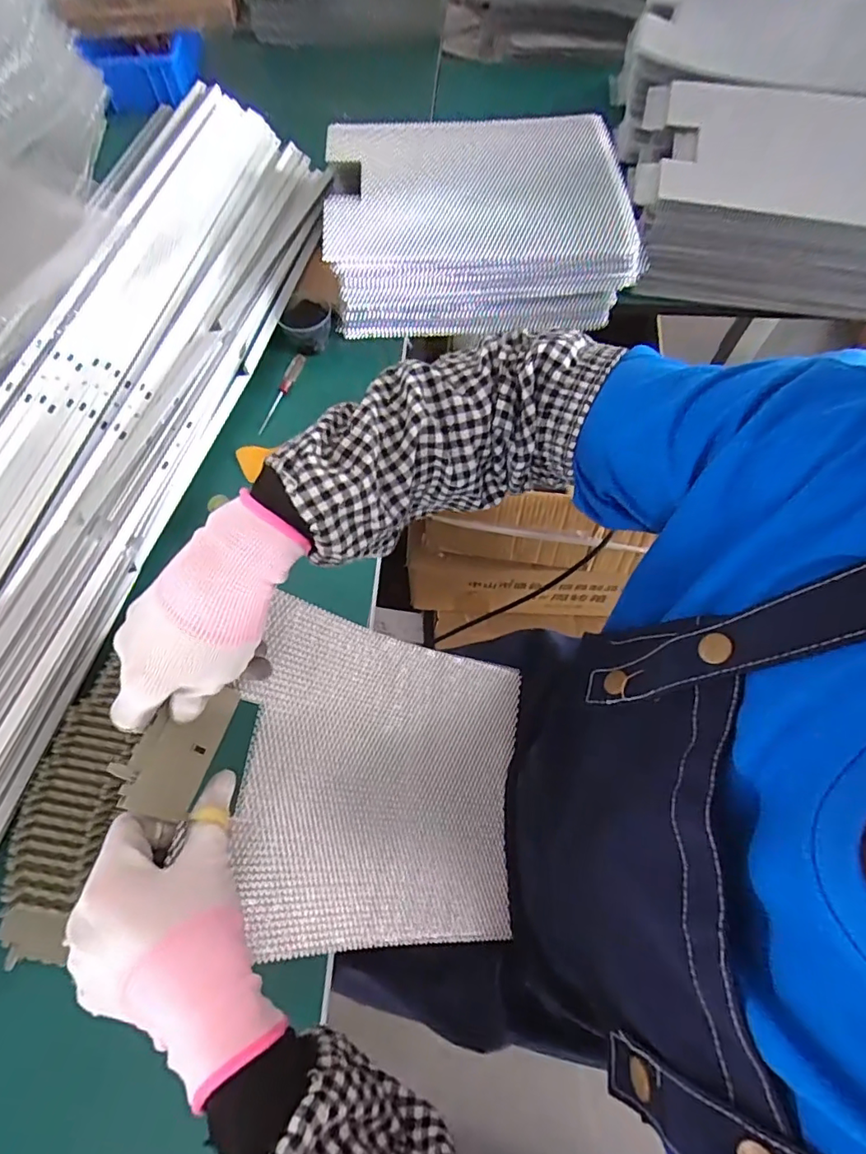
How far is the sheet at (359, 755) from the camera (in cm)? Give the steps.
Endpoints: (284, 592), (284, 961)
Real span ≈ 32.5 cm
Apparent span = 961 - 592 = 369 px
Focal length ≈ 520 px
Depth = focal length * real span / apparent span = 520 * 32.5 / 369 = 45.8 cm
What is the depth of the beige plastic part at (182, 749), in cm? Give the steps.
Endpoints: (226, 688), (165, 822)
Real span ≈ 9.3 cm
Apparent span = sqrt((226 - 165)^2 + (822 - 688)^2) = 147 px
Depth = focal length * real span / apparent span = 520 * 9.3 / 147 = 32.9 cm
